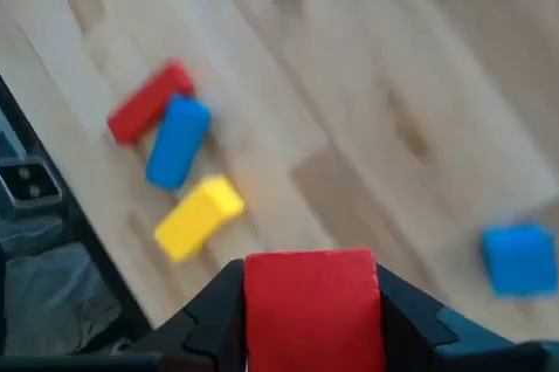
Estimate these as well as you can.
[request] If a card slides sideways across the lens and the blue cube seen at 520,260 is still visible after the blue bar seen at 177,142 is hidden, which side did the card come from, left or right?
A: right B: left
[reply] B
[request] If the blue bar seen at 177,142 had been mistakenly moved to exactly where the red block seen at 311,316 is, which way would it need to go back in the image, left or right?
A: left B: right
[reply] A
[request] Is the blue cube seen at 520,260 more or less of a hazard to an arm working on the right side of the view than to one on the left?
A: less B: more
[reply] B
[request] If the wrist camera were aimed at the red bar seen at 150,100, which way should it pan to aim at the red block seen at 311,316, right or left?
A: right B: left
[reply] A
